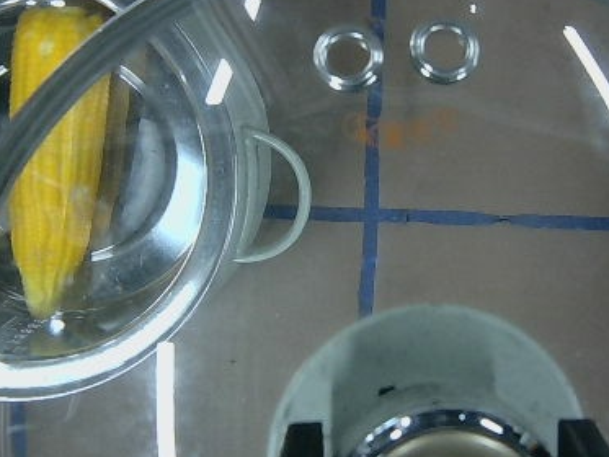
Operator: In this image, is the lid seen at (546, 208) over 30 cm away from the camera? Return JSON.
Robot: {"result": true}
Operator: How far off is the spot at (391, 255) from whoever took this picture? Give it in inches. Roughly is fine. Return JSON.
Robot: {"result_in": 21}
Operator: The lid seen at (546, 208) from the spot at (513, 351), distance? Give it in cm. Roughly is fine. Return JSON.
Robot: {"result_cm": 37}
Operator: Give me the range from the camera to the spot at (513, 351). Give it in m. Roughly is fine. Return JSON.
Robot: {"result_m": 0.17}
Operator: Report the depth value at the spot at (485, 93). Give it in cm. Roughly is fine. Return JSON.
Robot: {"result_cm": 50}
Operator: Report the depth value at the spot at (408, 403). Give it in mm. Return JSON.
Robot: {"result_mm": 146}
